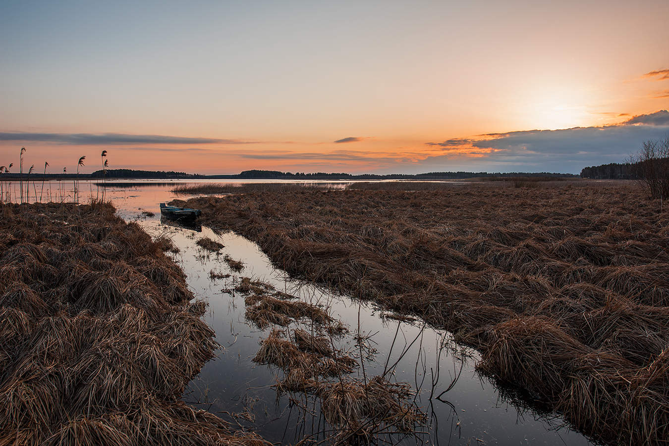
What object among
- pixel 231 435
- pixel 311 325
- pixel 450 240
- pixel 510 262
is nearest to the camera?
pixel 231 435

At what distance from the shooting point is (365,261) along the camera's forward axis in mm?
9531

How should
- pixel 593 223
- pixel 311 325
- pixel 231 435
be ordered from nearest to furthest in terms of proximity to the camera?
pixel 231 435 < pixel 311 325 < pixel 593 223

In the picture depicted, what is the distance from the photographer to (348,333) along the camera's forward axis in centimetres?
634

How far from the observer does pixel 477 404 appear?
4.45 meters

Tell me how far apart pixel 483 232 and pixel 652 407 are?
29.5 feet

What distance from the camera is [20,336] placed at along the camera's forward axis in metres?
5.11

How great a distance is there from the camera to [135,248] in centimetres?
1058

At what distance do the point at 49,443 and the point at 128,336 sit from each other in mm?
2056

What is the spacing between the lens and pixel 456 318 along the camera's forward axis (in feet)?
21.9

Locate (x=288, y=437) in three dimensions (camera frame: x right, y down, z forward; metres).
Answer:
(-0.51, 2.36, 3.78)

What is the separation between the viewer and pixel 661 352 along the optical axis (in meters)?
4.16

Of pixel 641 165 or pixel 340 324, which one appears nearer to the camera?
pixel 340 324

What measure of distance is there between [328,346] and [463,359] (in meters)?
2.19

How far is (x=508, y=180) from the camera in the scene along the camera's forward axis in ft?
228

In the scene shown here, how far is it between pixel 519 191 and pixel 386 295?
114ft

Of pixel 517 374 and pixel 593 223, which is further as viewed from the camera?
pixel 593 223

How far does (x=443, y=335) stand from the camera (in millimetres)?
6277

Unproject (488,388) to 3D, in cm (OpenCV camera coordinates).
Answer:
(214, 231, 476)

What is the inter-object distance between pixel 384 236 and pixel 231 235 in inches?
337

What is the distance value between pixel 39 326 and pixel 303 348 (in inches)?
157

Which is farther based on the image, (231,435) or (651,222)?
(651,222)

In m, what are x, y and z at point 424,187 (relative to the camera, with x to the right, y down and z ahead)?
(13.81, -5.40, 52.62)
